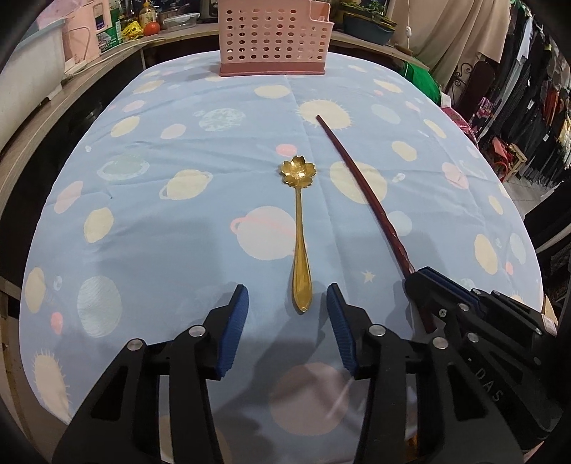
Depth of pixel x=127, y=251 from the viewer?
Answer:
about 12.9cm
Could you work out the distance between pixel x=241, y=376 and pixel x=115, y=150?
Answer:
about 25.4cm
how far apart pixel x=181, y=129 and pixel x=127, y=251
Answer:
about 14.5cm
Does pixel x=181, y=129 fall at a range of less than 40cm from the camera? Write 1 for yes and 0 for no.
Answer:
1
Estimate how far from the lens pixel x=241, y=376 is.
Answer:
about 10.2cm
